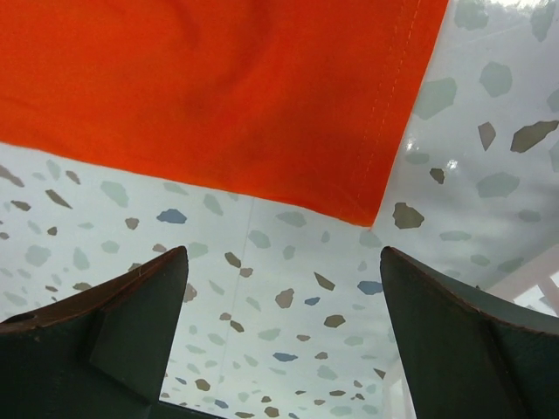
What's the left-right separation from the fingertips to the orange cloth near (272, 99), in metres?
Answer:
0.005 meters left.
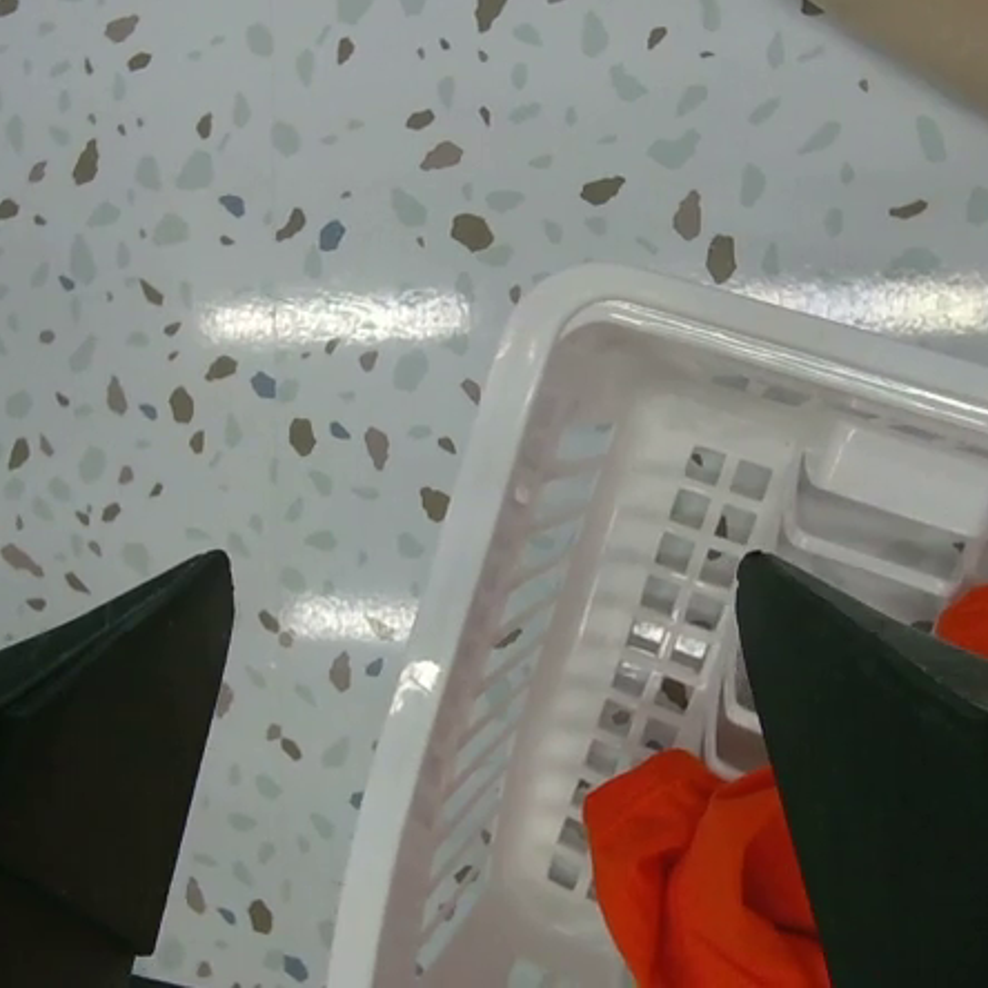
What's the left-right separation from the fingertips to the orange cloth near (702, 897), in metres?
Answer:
0.073 meters right.
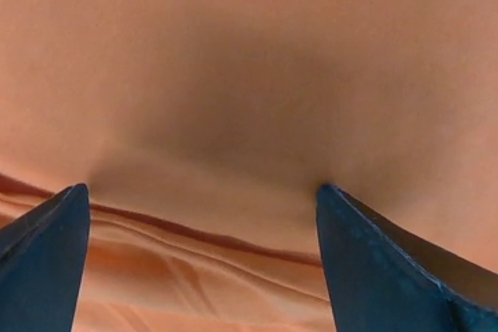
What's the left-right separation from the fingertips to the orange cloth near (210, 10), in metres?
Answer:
0.002 meters right.
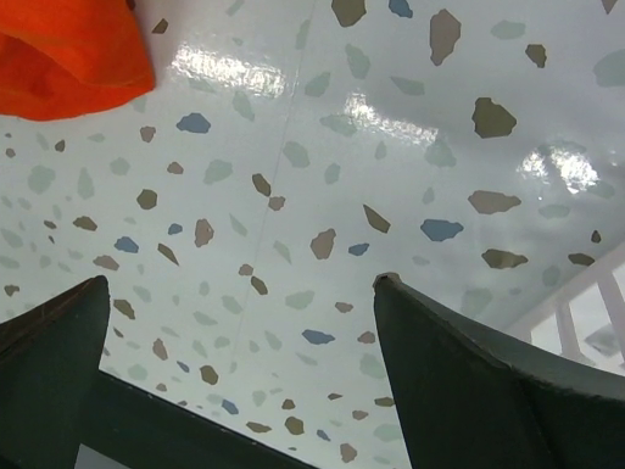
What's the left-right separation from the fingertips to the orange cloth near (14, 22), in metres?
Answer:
0.092 meters left.
